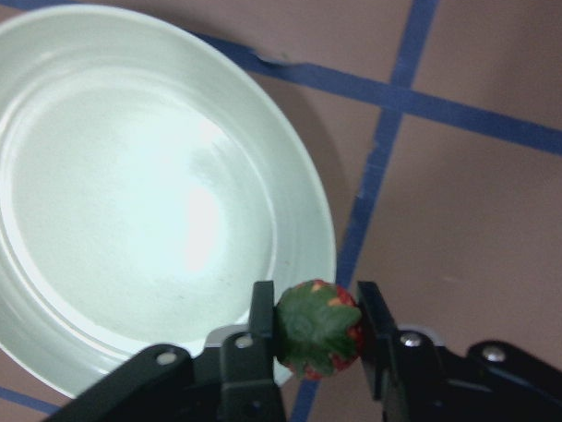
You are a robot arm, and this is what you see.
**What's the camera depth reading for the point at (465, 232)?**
19.5cm.

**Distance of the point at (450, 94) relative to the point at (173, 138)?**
12.1cm.

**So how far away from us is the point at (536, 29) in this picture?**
16.4cm.

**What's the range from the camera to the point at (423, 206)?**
19.4cm.

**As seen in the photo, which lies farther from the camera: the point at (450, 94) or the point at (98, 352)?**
The point at (98, 352).

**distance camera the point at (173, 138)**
19.5cm.

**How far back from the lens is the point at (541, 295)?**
19.9cm.

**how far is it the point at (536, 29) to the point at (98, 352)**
25.9cm.

